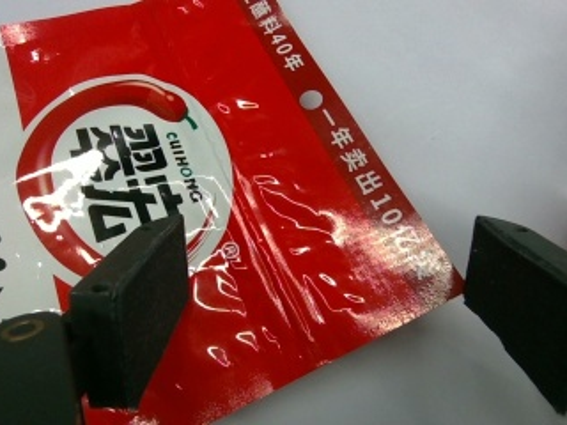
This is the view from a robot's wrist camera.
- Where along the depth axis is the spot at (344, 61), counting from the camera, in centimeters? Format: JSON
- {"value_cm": 16.2}
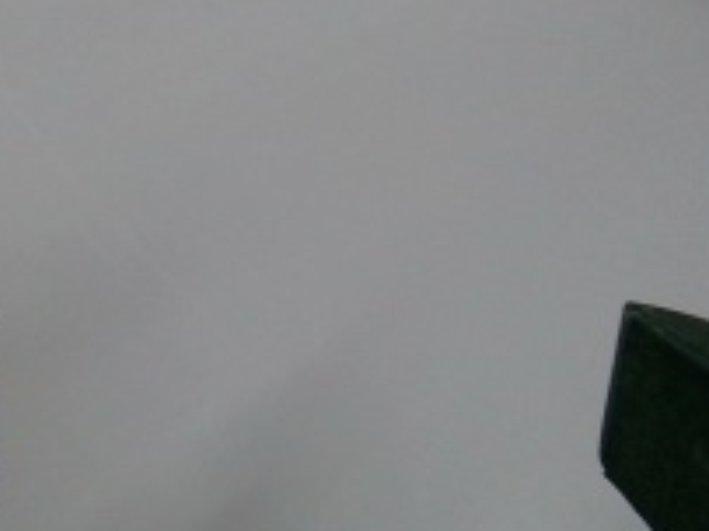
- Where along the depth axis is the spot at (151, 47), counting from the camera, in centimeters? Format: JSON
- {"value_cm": 27.5}
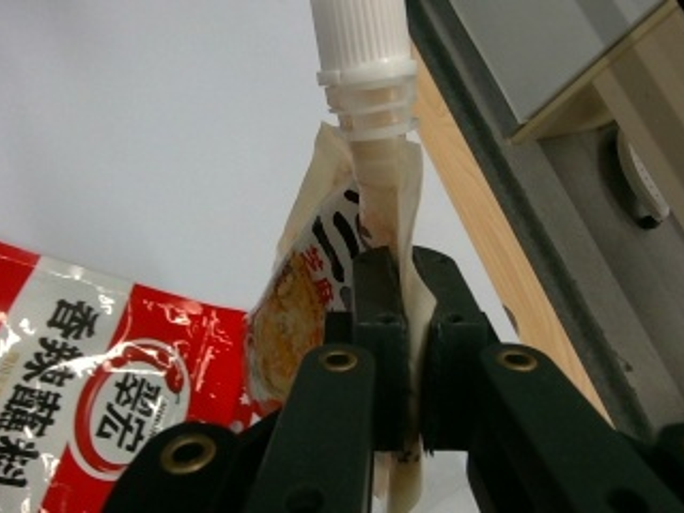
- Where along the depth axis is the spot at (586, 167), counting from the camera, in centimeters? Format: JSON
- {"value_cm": 168.2}
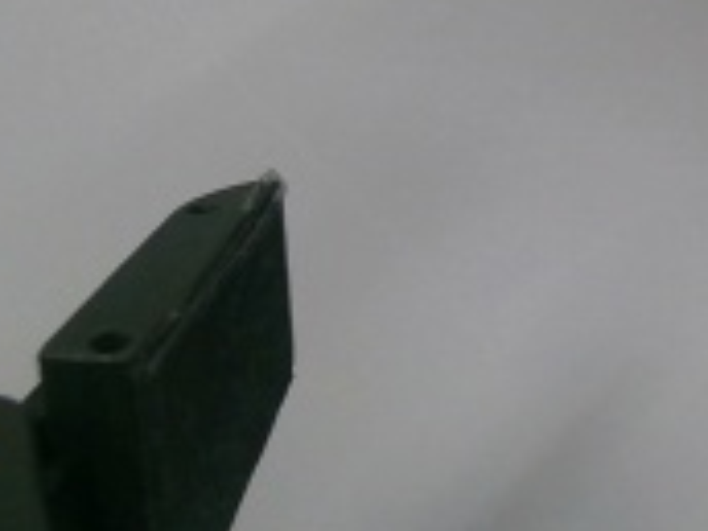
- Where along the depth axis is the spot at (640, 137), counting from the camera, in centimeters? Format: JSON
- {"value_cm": 20.2}
